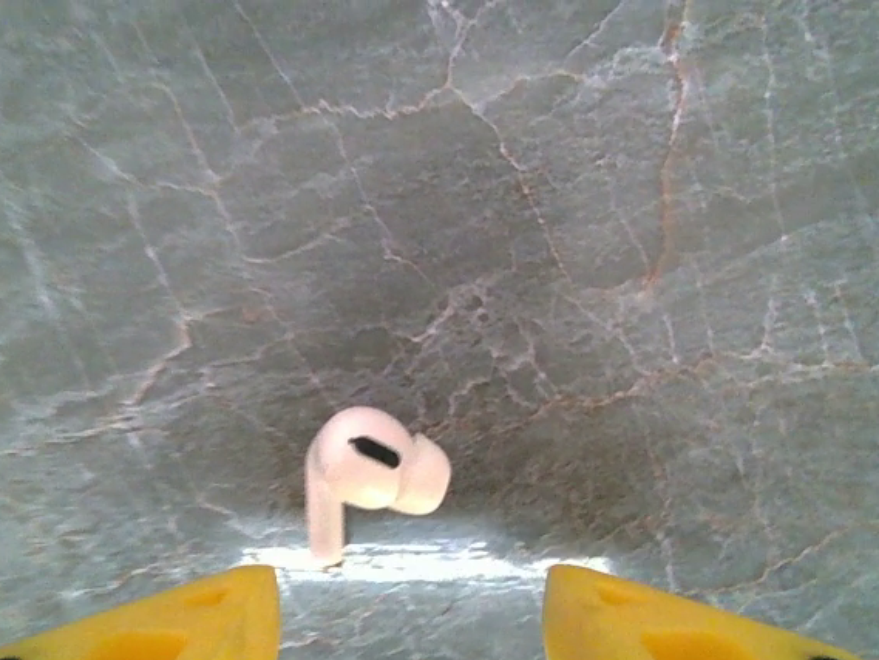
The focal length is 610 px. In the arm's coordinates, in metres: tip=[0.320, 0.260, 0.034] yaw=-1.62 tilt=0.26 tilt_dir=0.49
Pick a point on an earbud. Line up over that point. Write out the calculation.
Earbud: pixel (369, 479)
Spot straight below the gripper: (423, 541)
Error right in the picture ≈ -0.010 m
Error up in the picture ≈ 0.013 m
Picture right, in the arm's axes = (cos(yaw), sin(yaw)) = (cos(-1.62), sin(-1.62)) = (-0.049, -0.999)
Picture up, in the arm's axes = (-sin(yaw), cos(yaw)) = (0.999, -0.049)
Move = error right * picture right + error up * picture up = -0.010 * (-0.049, -0.999) + 0.013 * (0.999, -0.049) = (0.013, 0.009) m
Goal = tip + move = (0.320, 0.260) + (0.013, 0.009) = (0.333, 0.269) m
Length of the move = sqrt(0.013^2 + 0.009^2) = 0.016 m
Already lined up (within 0.02 m)? 0.016 < 0.02, so yes
